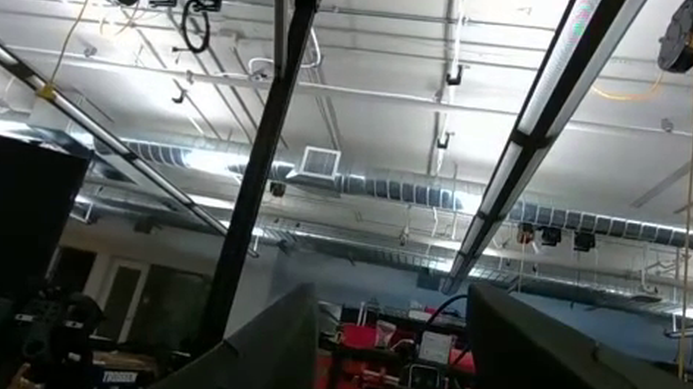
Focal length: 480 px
(1) Point 234,163 or point 504,87: which one is farther away from the camera?
Solution: point 234,163
(2) depth of point 532,122
Solution: It's 6.8 feet away.
(3) What's the z-distance of point 364,6 from the camera?
Solution: The depth is 8.8 feet.
(4) I need to know: is point 398,360 over 10 feet from the camera?
Solution: No.
